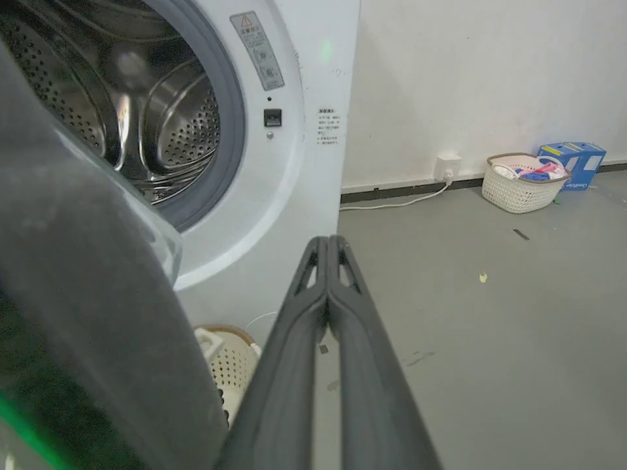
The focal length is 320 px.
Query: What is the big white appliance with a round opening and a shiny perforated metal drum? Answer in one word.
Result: Washer
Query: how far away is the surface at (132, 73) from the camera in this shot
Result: It's roughly 62.9 cm from the lens.
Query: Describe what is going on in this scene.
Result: A robot gripper points toward a grey floor beside a white front-loading washing machine with its door open. A woven-look basket holding some colourful items sits against the white wall next to a blue box, and another basket is partly visible near the machine.
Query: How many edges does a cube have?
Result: Twelve edges
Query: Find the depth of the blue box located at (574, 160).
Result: The camera is 122.0 cm from the blue box located at (574, 160).
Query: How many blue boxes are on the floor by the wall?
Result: Just one
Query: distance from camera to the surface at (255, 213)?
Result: Estimated at 45.9 cm.
